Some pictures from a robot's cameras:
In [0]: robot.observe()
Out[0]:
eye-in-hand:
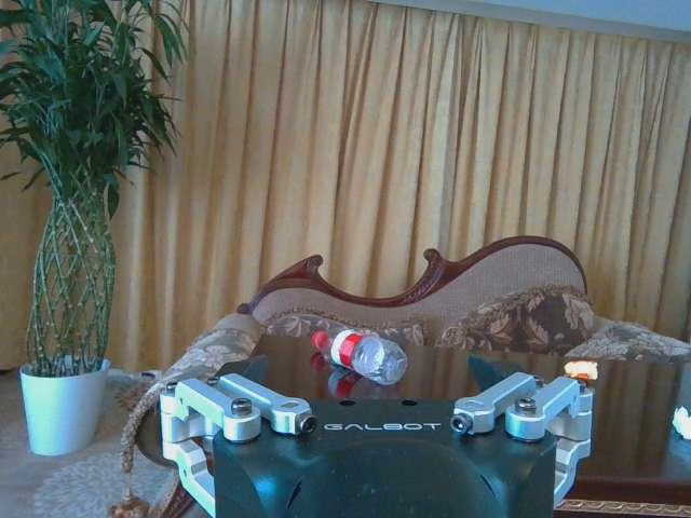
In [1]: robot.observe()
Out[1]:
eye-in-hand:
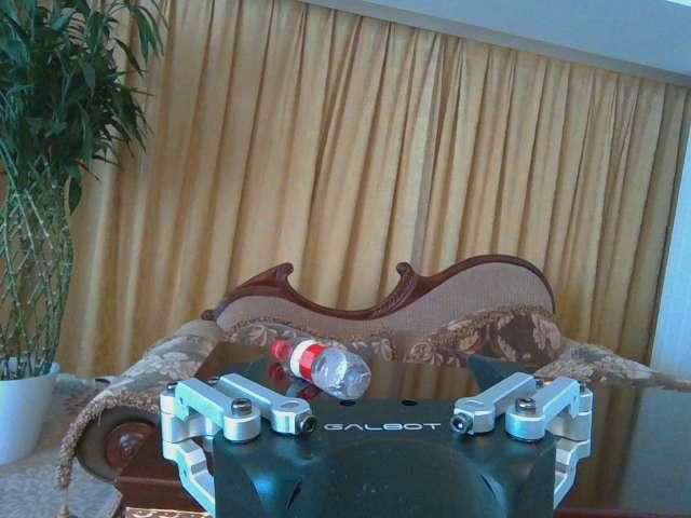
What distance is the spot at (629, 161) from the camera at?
Approx. 276 cm.

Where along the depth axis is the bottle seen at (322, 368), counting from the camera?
Approx. 60 cm.

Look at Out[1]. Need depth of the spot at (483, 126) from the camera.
Approx. 262 cm.

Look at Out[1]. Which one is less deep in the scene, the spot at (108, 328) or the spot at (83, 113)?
The spot at (83, 113).

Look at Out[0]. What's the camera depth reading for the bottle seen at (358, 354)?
Approx. 65 cm.

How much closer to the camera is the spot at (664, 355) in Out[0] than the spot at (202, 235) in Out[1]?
92 cm.

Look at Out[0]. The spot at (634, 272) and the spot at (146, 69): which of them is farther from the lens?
The spot at (634, 272).

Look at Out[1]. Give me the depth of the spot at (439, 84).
Approx. 254 cm.

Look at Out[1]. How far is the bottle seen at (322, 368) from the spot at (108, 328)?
Approx. 218 cm.

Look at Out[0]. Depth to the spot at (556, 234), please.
Approx. 262 cm.

